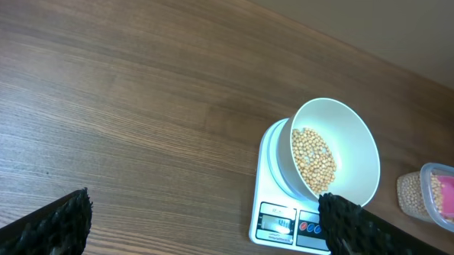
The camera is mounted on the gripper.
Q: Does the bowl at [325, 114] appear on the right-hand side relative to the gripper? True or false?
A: True.
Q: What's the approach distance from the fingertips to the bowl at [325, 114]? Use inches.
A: 12.0
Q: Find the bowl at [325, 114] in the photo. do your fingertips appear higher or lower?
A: Lower.
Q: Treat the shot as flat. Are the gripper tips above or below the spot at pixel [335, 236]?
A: Above.
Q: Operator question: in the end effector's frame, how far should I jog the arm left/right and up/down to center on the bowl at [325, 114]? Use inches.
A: right by 7.5 and down by 4.2
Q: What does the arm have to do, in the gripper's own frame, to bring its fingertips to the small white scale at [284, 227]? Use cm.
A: right by 11.4, down by 25.2 and forward by 20.1
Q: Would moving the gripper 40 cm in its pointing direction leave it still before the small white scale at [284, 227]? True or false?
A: False.
